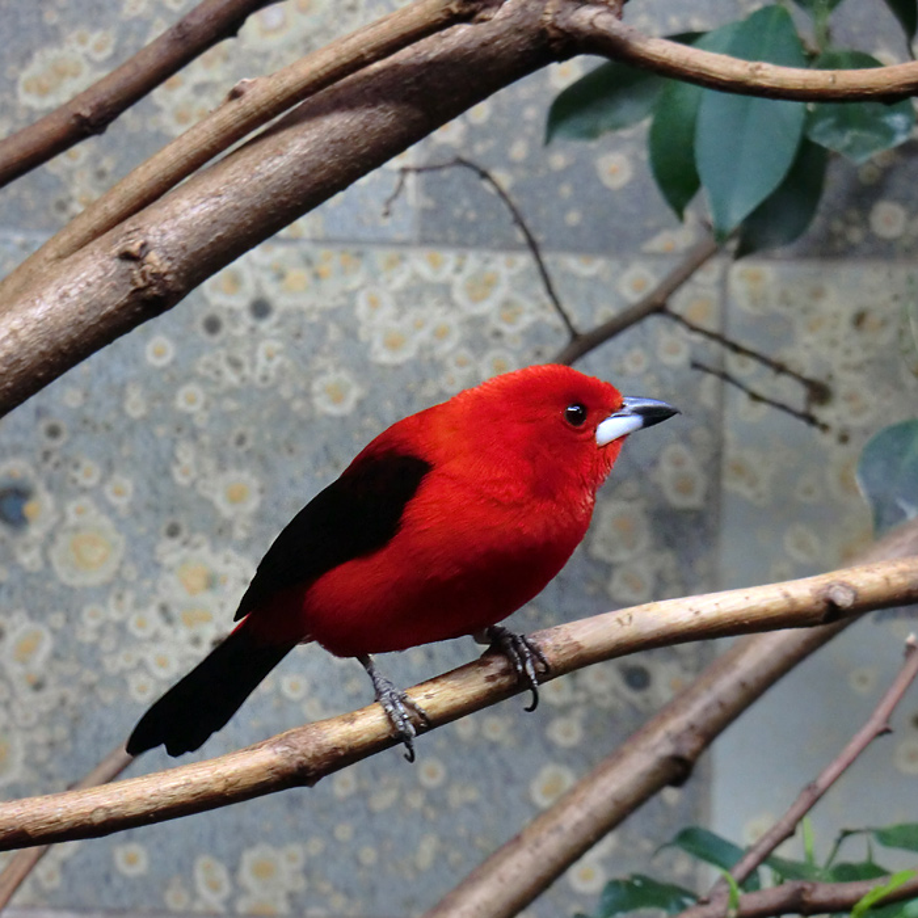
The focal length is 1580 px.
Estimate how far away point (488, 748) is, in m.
0.681
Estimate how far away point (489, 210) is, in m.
0.687
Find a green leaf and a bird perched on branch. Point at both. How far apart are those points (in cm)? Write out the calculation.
Green leaf: pixel (750, 125), depth ≈ 52.6 cm
Bird perched on branch: pixel (422, 542), depth ≈ 41.3 cm
Gap across the image ≈ 17.0 cm
Depth gap = 52.6 − 41.3 = 11.3 cm
Distance = √(gap across the image² + depth gap²) = √(17.0² + 11.3²) = 20.4 cm
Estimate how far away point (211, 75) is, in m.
0.685
